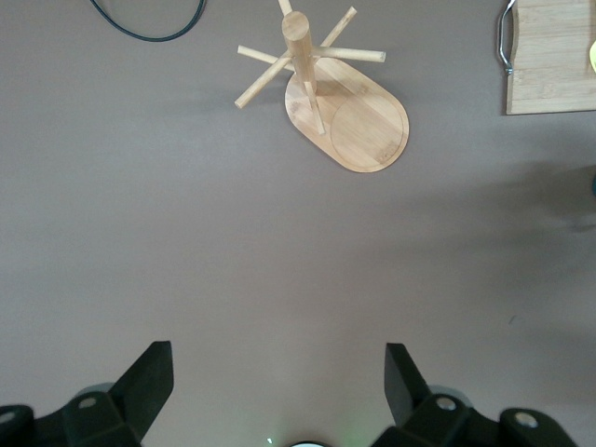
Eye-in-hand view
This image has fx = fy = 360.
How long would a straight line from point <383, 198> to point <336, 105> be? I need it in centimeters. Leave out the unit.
17.5
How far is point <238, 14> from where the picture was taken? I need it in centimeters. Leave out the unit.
58.5
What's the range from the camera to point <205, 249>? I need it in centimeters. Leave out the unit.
65.7
